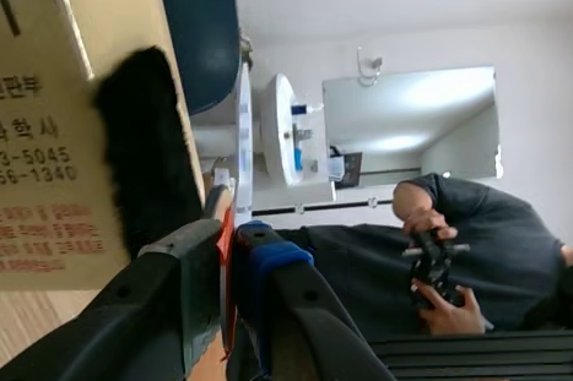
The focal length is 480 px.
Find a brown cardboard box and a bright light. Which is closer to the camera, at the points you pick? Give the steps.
Brown cardboard box: pixel (0, 31), depth ≈ 15.5 cm
Bright light: pixel (444, 88), depth ≈ 289.5 cm
Depths: 15.5 < 289.5
Closer to the camera: brown cardboard box
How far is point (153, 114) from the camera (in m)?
0.198
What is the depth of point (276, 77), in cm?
247.3
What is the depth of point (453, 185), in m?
1.130
